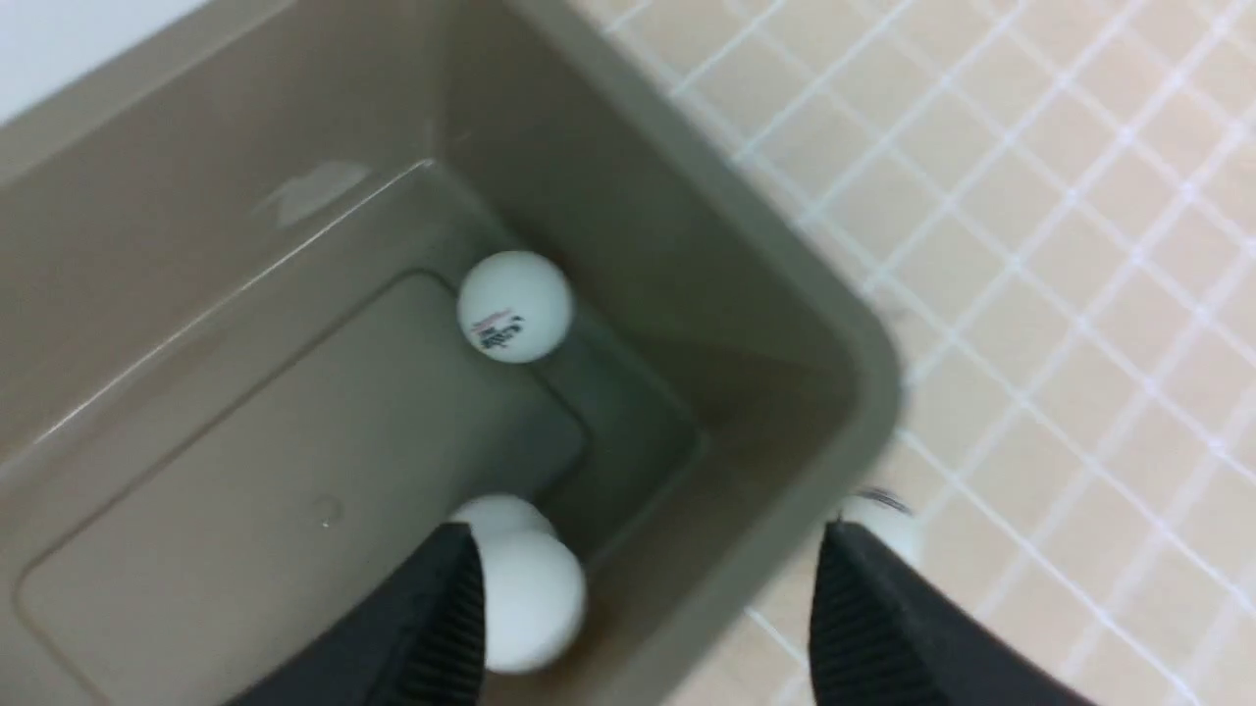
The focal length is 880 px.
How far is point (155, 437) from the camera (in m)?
0.32
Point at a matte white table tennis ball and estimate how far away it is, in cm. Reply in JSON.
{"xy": [495, 513], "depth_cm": 30.4}
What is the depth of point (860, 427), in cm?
27.0
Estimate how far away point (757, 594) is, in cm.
25.0
